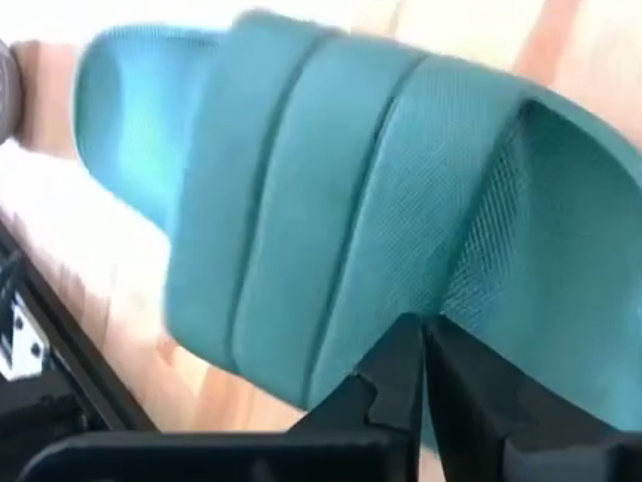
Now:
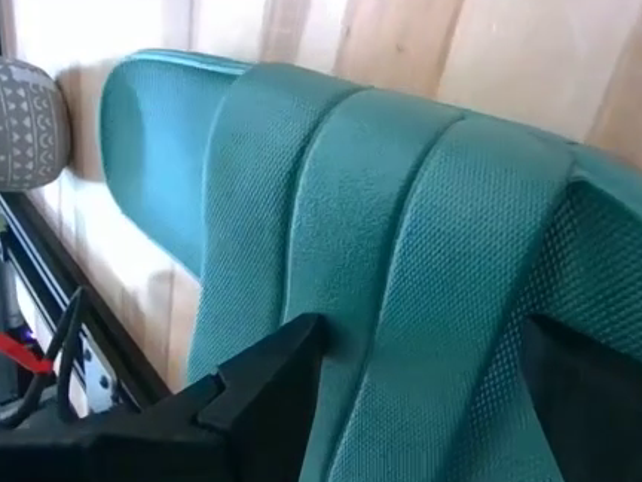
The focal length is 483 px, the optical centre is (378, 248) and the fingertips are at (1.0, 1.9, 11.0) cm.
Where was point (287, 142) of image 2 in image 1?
[272, 83]
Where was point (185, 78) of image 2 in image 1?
[167, 46]
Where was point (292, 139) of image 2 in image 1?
[276, 80]
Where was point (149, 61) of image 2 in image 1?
[132, 33]
